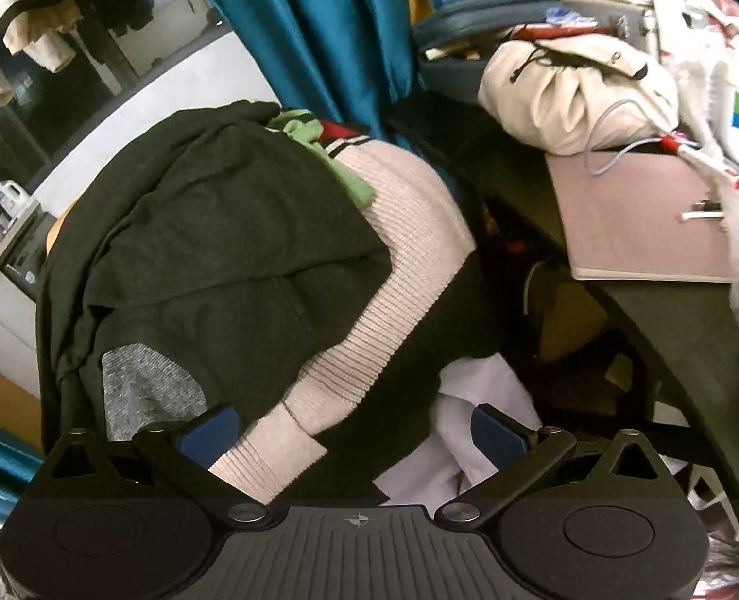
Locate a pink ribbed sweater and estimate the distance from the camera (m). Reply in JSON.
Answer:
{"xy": [401, 278], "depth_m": 0.258}

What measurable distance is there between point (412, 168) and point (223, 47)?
175.2 centimetres

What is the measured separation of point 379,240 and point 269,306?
3.45 inches

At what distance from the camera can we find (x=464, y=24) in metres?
0.338

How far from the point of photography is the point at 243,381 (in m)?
0.215

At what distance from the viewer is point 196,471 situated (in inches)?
2.55

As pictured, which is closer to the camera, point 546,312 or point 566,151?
point 566,151

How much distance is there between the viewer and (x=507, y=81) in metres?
0.287

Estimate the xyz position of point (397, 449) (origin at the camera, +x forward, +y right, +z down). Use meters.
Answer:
(0.267, 0.023, 0.117)

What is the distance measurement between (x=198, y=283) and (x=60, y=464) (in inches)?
6.74

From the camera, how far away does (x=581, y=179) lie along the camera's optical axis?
263 mm

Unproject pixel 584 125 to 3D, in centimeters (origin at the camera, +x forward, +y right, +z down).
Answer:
(24.7, 18.8, -15.4)

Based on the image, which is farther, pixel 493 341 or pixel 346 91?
pixel 346 91

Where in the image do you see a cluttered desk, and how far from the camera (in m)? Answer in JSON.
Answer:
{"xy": [663, 297], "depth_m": 0.199}

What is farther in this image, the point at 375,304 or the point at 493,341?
the point at 493,341

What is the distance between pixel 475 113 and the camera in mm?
402

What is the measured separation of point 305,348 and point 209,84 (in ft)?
6.250

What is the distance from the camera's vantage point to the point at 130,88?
1.398m

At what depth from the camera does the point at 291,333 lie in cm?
22.1
